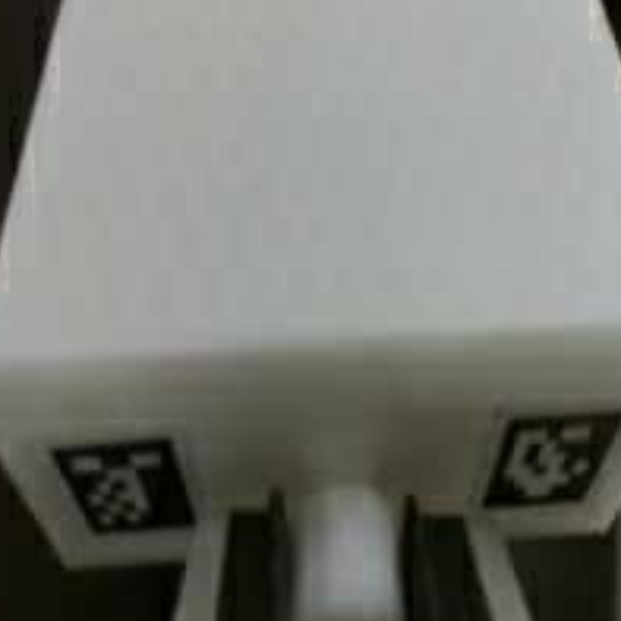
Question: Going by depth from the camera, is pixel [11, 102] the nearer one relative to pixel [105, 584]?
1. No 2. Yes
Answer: 1

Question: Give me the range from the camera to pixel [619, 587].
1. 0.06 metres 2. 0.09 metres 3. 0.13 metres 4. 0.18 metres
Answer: 3

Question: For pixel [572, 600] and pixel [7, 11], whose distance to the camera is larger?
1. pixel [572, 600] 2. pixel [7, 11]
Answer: 2

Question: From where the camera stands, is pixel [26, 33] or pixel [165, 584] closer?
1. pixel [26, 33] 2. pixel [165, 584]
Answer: 2

